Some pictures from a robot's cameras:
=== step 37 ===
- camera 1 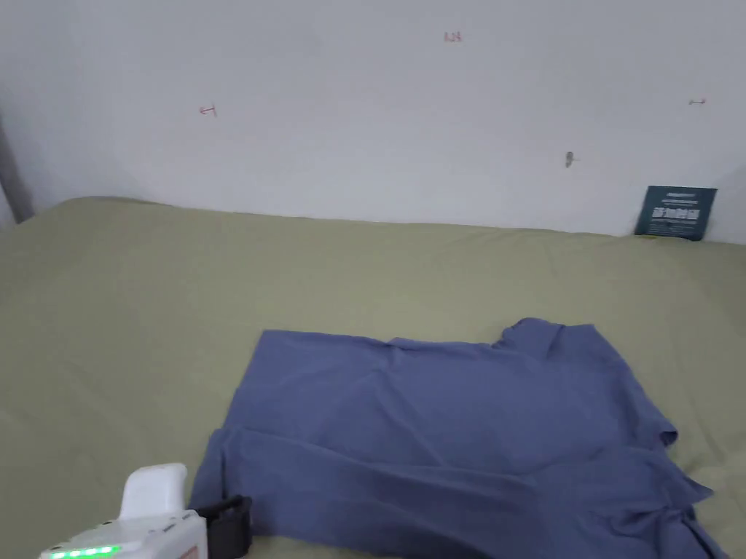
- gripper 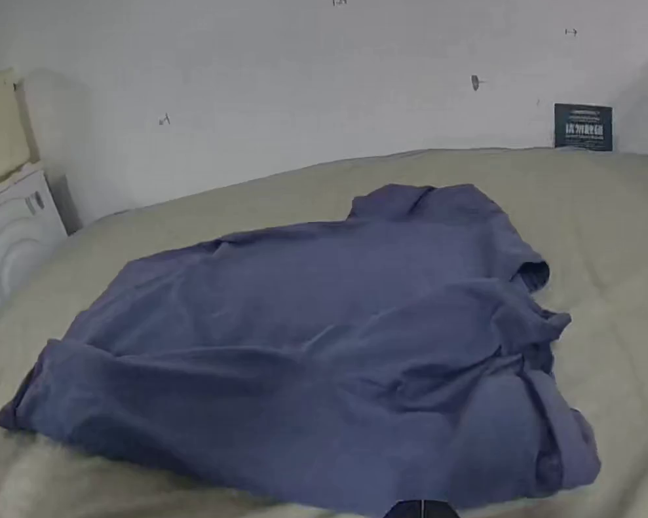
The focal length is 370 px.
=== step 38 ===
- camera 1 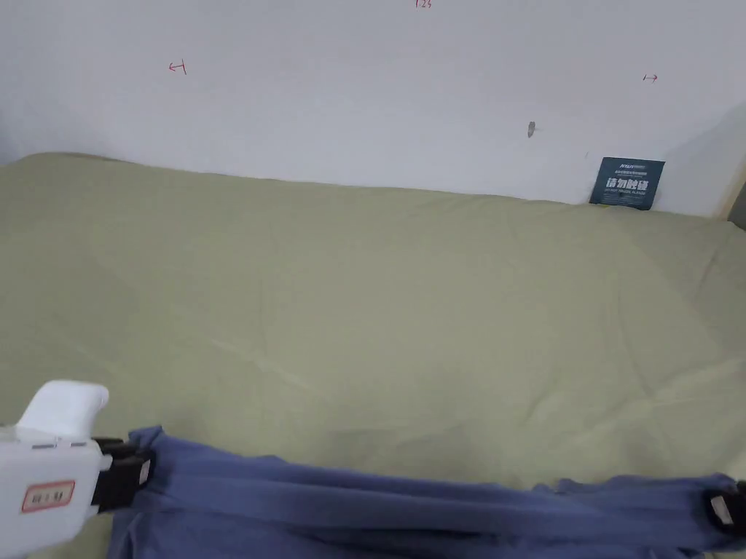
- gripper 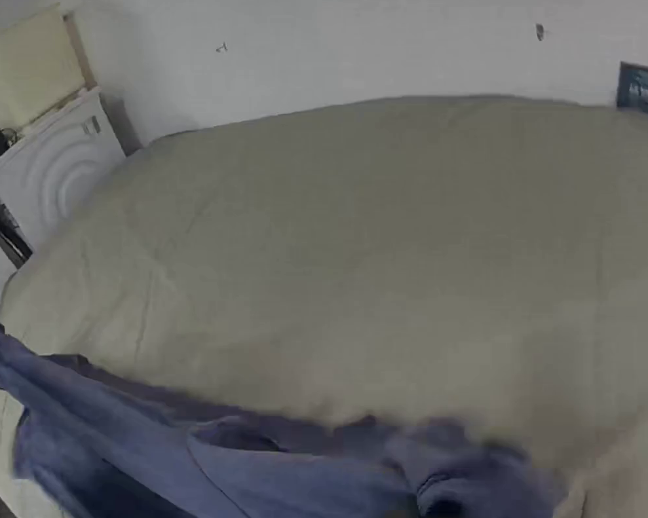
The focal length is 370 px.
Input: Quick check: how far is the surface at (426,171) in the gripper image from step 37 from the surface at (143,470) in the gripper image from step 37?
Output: Approximately 71cm.
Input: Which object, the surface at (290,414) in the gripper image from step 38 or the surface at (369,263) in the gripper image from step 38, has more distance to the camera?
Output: Looks like the surface at (369,263) in the gripper image from step 38.
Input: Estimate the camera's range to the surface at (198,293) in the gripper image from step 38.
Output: Close to 48cm.
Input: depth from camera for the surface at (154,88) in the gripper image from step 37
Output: Maybe 115cm.
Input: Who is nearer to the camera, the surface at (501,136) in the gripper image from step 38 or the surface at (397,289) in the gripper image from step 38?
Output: The surface at (397,289) in the gripper image from step 38.
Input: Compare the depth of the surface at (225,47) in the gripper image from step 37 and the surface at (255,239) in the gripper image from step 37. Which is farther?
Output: The more distant is the surface at (225,47) in the gripper image from step 37.
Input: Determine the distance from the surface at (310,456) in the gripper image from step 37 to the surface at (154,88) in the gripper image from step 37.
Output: approx 132cm
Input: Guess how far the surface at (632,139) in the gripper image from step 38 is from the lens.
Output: Approximately 54cm.
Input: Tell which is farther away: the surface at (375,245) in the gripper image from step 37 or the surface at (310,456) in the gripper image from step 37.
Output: The surface at (375,245) in the gripper image from step 37 is further away.
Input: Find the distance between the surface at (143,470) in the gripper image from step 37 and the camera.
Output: 23cm, roughly.
